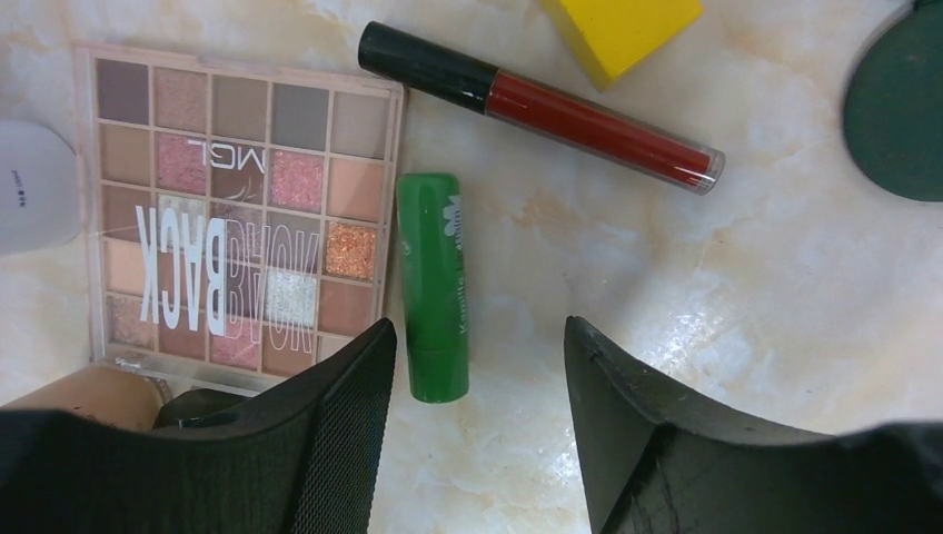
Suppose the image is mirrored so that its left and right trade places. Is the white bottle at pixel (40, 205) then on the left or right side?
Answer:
Right.
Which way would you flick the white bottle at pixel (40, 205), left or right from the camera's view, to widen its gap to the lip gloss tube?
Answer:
Left.
